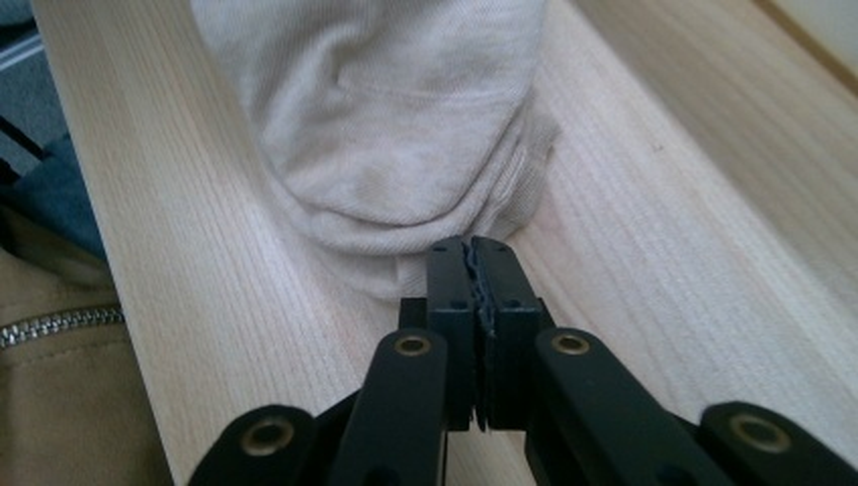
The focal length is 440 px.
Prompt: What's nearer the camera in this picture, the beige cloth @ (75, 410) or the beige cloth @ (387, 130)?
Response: beige cloth @ (387, 130)

